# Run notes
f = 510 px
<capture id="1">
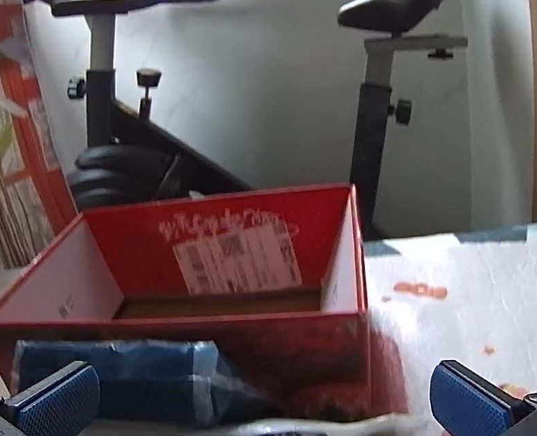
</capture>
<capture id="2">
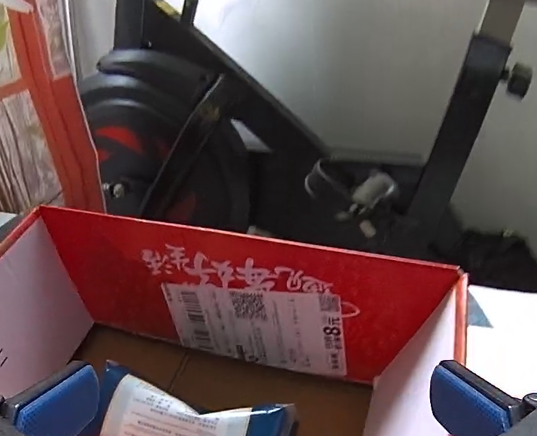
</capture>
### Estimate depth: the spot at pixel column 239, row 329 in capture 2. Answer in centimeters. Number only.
35.3

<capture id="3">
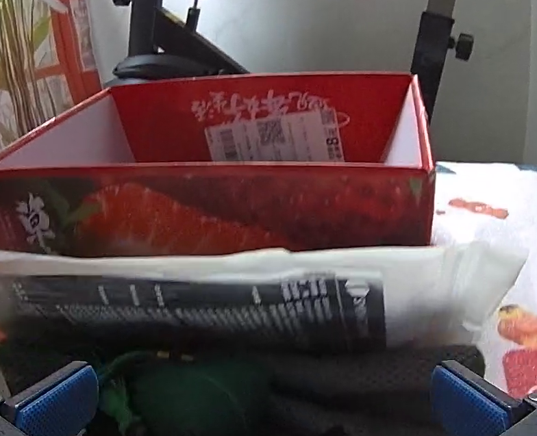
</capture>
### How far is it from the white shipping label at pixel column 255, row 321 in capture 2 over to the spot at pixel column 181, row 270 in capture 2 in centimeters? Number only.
6.1

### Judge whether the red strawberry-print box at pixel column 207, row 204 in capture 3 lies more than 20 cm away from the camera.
Yes

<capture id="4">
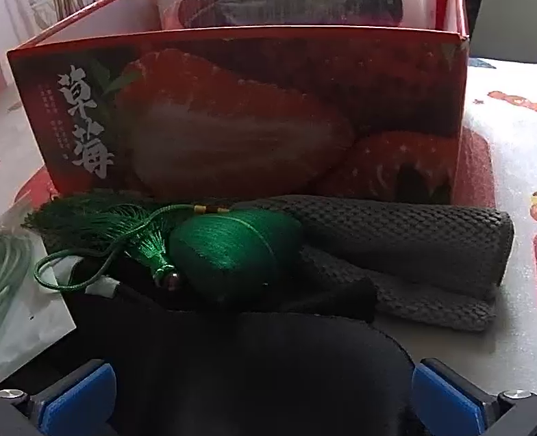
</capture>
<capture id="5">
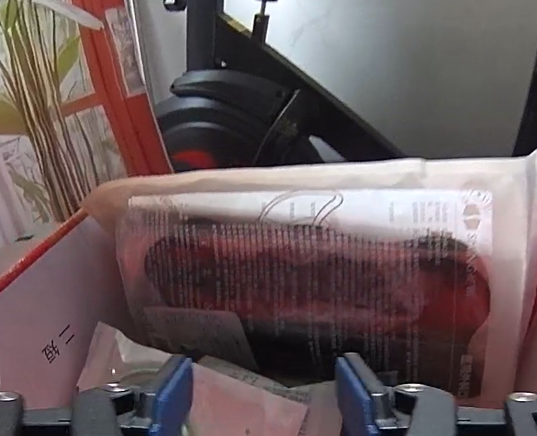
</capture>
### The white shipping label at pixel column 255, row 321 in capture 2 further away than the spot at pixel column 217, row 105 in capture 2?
No

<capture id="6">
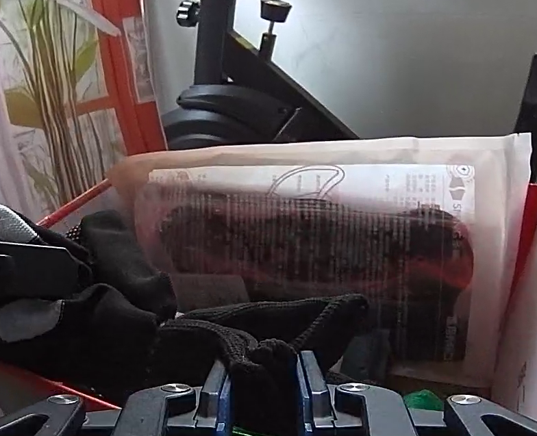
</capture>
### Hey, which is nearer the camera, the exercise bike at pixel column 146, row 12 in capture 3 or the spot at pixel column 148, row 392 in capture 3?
spot at pixel column 148, row 392 in capture 3

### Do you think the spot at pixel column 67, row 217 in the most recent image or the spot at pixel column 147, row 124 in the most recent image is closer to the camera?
spot at pixel column 67, row 217 in the most recent image

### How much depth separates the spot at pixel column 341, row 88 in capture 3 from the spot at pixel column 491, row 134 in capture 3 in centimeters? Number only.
74.3

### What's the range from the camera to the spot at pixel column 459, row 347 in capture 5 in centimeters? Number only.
24.6

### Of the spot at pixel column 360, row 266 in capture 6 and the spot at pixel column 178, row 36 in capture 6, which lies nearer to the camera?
spot at pixel column 360, row 266 in capture 6

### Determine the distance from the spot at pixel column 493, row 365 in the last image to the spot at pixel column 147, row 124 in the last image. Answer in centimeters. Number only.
69.2

